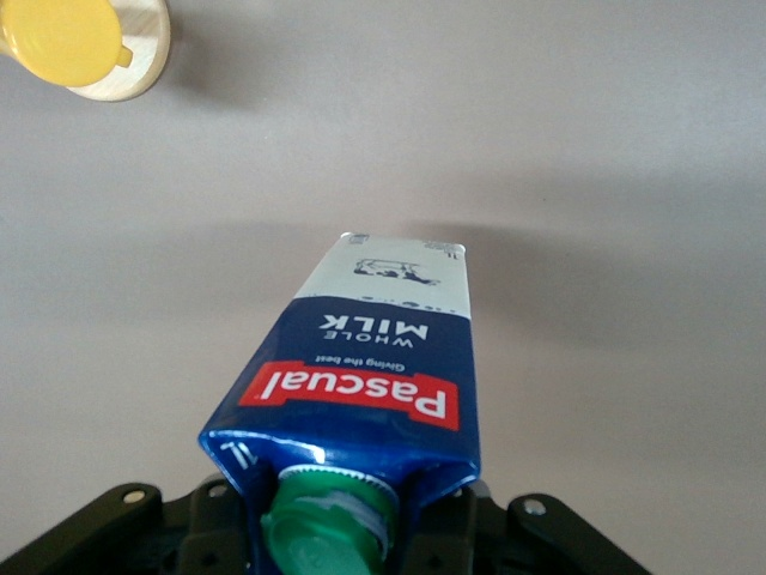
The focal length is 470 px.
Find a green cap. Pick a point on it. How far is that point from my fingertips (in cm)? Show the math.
Where the fingertips would meet: at (357, 468), depth ≈ 16.4 cm
Green cap: at (328, 524), depth ≈ 9.7 cm
Ahead = object depth - fingertip depth = 9.7 - 16.4 = -6.7 cm
Right of the fingertips ≈ -0.2 cm
Down from the fingertips ≈ -1.3 cm
Total distance = sqrt(ahead^2 + right^2 + down^2) = sqrt((-6.7)^2 + (-0.2)^2 + (-1.3)^2) = 6.8 cm
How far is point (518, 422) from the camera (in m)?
0.500
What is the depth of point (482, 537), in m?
0.104
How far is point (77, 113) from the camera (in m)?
0.442
